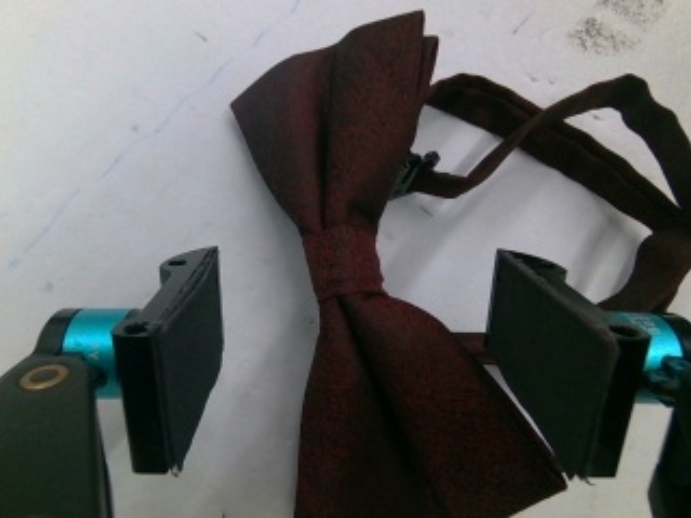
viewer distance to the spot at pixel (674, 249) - 12.2 centimetres
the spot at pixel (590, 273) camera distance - 15.3 centimetres
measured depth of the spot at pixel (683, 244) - 12.2 centimetres
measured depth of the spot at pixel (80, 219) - 11.7 centimetres
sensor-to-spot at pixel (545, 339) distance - 8.2 centimetres
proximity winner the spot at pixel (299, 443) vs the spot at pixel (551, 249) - the spot at pixel (299, 443)
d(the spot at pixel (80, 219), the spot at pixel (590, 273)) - 15.1 centimetres
